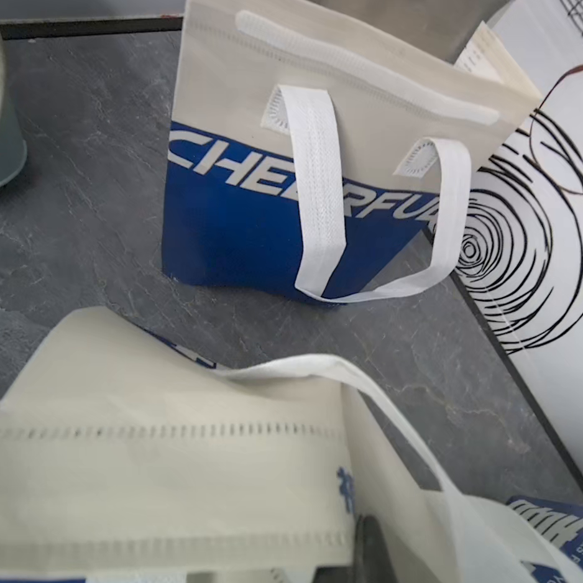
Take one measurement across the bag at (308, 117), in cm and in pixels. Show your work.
Actual size ~ 19.1 cm
Edges: (174, 99), (500, 143)
Size in pixels = sqrt((500 - 174)**2 + (143 - 99)**2) = 329 px
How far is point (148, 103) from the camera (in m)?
0.436
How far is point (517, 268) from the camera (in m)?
0.535
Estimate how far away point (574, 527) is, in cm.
36.1
